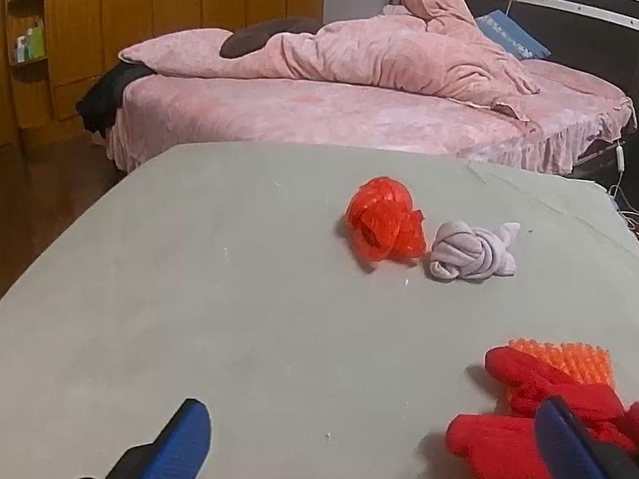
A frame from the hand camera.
> Sorting the image centre and the lilac knotted cloth at (472, 250) by x descending, which comes first, the object or the centre?
the object
> If this image were split down the middle into two tiles, which tile would lack the lilac knotted cloth at (472, 250), right or left?
left
